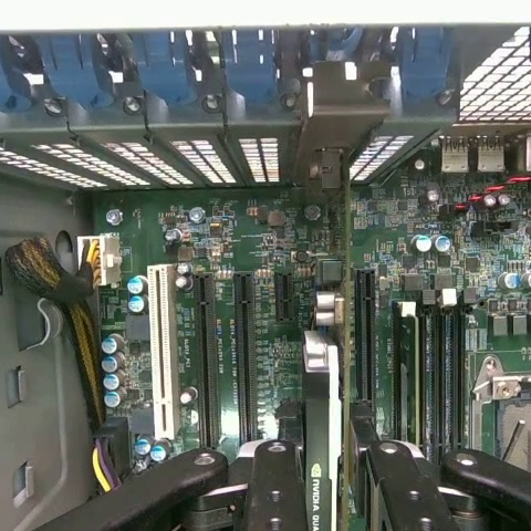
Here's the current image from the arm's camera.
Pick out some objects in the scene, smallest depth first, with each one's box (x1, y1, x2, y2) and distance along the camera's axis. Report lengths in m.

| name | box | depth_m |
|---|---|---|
| blue plastic clip | [37, 34, 114, 108] | 0.098 |
| blue plastic clip | [133, 32, 198, 105] | 0.100 |
| blue plastic clip | [222, 30, 277, 103] | 0.100 |
| blue plastic clip | [396, 28, 451, 100] | 0.101 |
| blue plastic clip | [310, 28, 363, 62] | 0.106 |
| black yellow cable bundle | [6, 237, 105, 431] | 0.153 |
| white PCI slot | [147, 264, 180, 440] | 0.210 |
| black expansion slot | [274, 272, 295, 322] | 0.222 |
| silver capacitor | [150, 439, 171, 462] | 0.222 |
| black expansion slot | [354, 269, 376, 410] | 0.222 |
| black expansion slot | [233, 272, 258, 444] | 0.223 |
| black expansion slot | [194, 273, 221, 448] | 0.225 |
| silver capacitor | [497, 272, 520, 290] | 0.227 |

